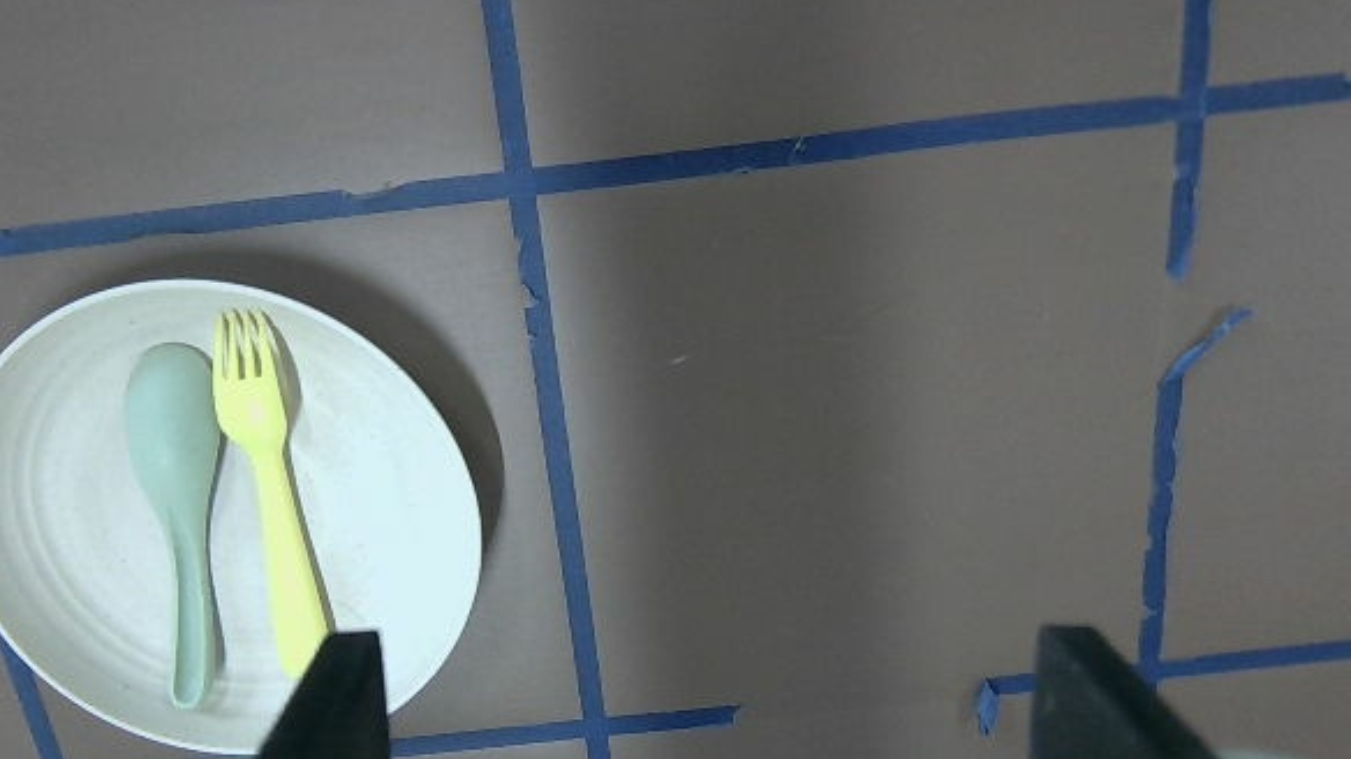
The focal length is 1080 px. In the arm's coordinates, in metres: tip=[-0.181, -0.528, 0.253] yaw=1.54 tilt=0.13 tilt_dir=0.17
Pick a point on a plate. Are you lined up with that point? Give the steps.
Plate: pixel (378, 512)
Going straight down, the gripper lands at: (657, 275)
Offset right in the picture: about -0.111 m
Offset up in the picture: about -0.095 m
Picture right, in the arm's axes = (cos(yaw), sin(yaw)) = (cos(1.54), sin(1.54)) = (0.031, 1.000)
Picture up, in the arm's axes = (-sin(yaw), cos(yaw)) = (-1.000, 0.031)
Move = offset right * picture right + offset up * picture up = -0.111 * (0.031, 1.000) + (-0.095) * (-1.000, 0.031) = (0.092, -0.114) m
New position = tip + move = (-0.181, -0.528) + (0.092, -0.114) = (-0.089, -0.642) m
Length of the move = sqrt(0.092^2 + (-0.114)^2) = 0.146 m
Lined up (within 0.02 m)? 0.146 >= 0.02, so no
